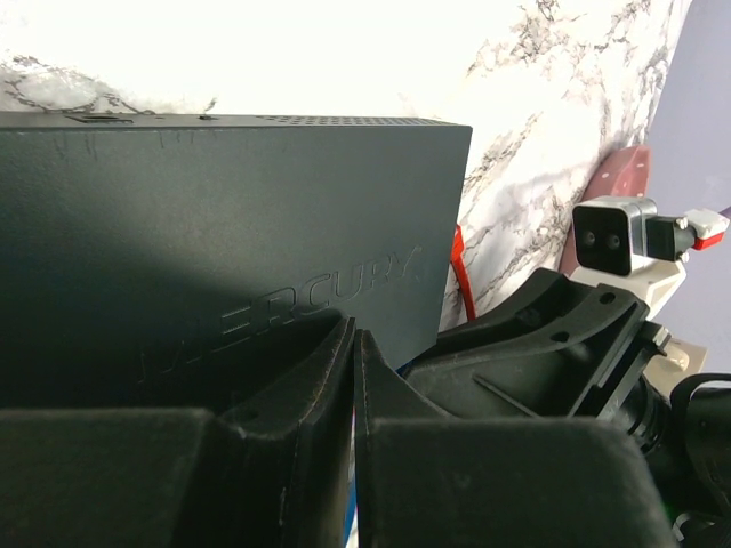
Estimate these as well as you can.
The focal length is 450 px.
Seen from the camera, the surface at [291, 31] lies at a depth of 0.128 meters.
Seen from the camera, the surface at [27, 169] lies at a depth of 0.071 meters.
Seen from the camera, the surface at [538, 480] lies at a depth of 0.031 meters.
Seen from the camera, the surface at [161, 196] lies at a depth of 0.089 meters.
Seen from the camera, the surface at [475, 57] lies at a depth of 0.203 meters.
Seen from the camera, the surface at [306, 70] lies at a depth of 0.136 meters.
